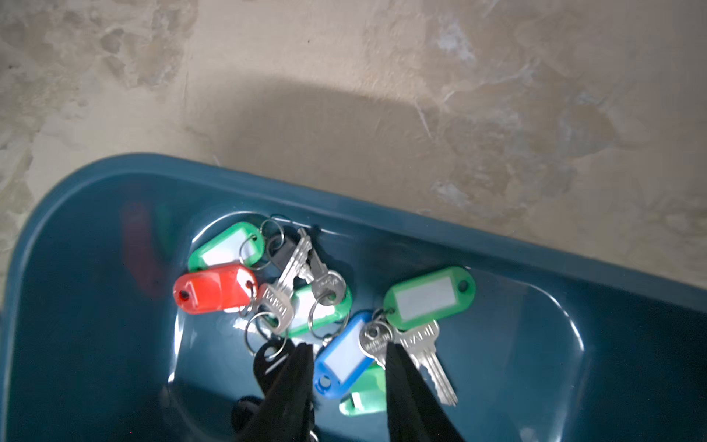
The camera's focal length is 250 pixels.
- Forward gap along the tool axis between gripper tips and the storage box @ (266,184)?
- 5mm
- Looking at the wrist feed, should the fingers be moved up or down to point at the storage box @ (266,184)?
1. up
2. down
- 1
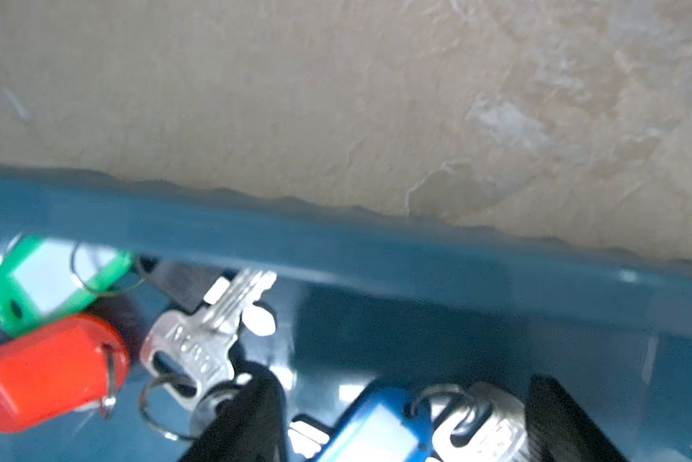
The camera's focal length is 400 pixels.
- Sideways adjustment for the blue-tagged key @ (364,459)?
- left: 10mm
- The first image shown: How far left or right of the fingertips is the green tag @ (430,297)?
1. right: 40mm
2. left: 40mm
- 1
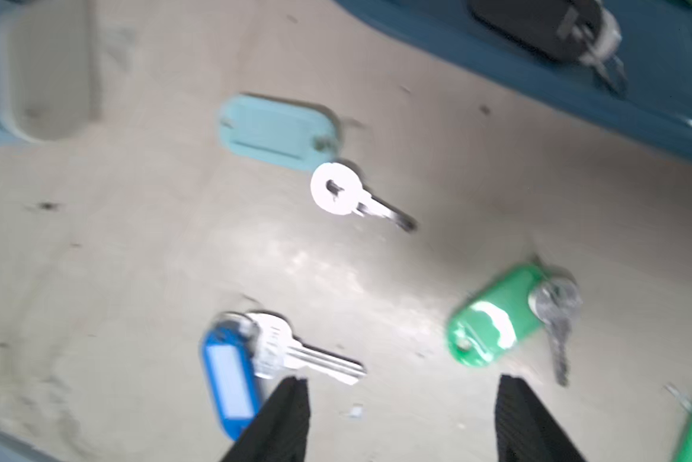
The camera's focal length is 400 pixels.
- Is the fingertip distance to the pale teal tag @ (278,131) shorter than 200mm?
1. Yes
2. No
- 1
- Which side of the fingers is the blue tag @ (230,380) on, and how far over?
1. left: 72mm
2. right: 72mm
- 1
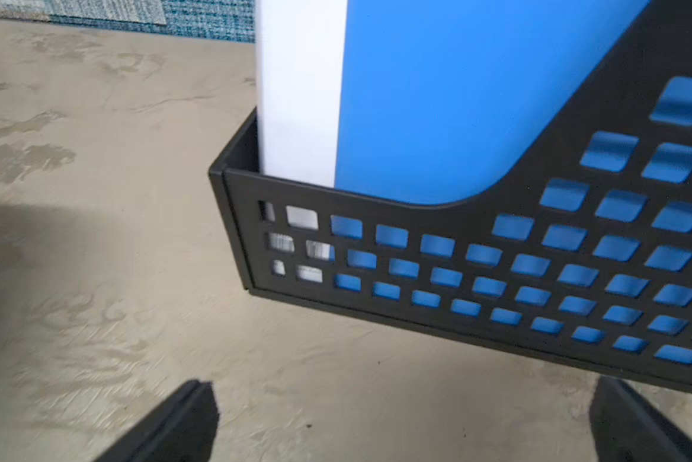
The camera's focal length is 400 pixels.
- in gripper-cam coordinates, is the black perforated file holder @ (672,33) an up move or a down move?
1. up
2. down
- 1
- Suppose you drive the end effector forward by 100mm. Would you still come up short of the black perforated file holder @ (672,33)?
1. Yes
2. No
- 2
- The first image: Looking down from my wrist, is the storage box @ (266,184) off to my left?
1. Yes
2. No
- 1
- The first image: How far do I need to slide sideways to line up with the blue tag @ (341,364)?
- left: 5mm
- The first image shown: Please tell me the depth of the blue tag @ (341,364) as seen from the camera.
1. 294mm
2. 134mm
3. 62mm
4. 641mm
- 2
